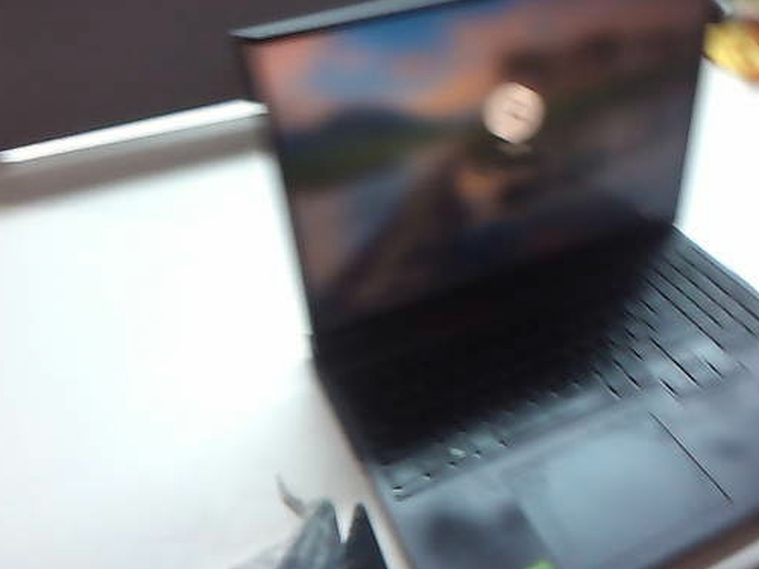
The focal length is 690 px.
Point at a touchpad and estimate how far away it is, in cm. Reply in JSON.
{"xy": [600, 498], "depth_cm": 43.1}
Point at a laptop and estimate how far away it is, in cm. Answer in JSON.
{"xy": [570, 399], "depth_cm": 49.0}
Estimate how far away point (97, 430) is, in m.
0.505
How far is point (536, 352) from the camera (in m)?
0.525
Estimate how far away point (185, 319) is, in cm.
59.3
